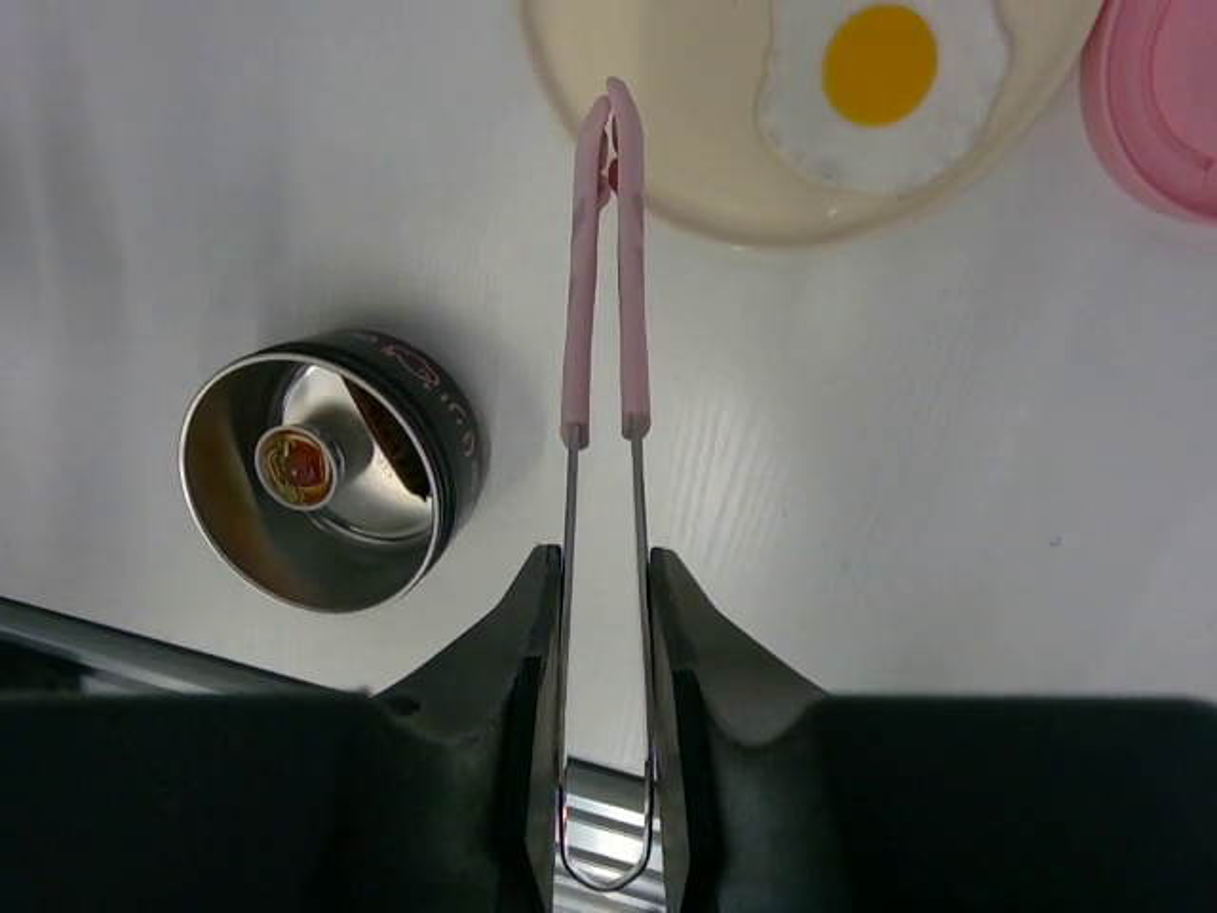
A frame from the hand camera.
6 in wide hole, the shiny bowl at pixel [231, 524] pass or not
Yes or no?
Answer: yes
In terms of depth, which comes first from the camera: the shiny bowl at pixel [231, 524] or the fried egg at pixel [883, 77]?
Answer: the fried egg
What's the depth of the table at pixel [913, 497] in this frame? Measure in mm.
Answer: 332 mm
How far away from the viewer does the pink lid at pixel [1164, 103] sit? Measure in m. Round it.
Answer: 0.26 m
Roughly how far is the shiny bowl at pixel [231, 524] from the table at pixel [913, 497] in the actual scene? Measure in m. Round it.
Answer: 0.31 m
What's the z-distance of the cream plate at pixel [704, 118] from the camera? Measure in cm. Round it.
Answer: 29 cm
